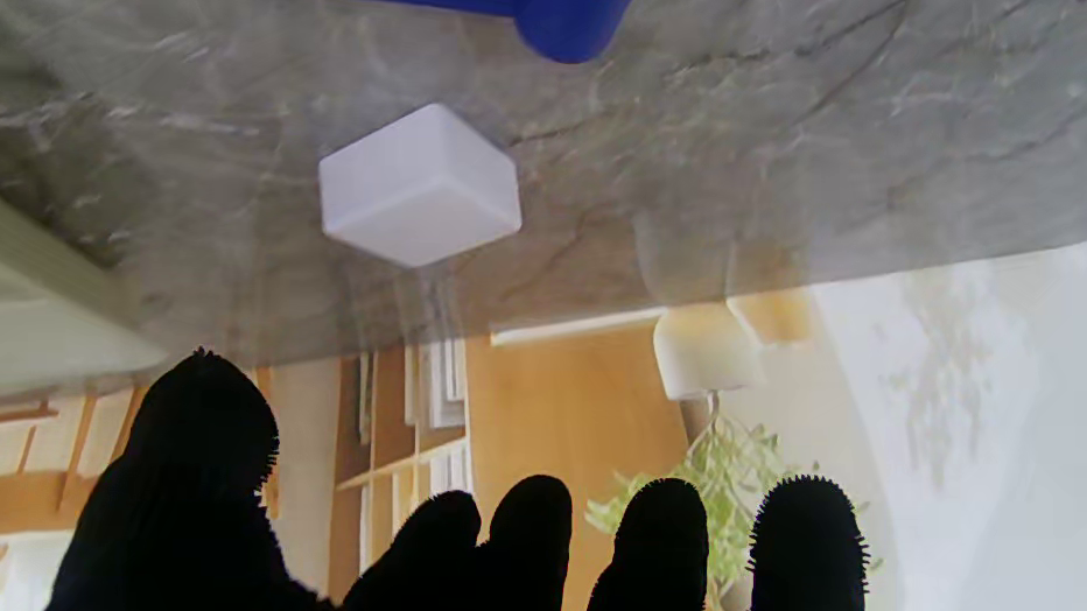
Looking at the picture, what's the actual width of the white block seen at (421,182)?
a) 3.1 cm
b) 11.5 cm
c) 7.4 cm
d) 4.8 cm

c) 7.4 cm

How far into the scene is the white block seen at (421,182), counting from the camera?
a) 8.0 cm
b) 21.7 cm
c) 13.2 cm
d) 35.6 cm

b) 21.7 cm

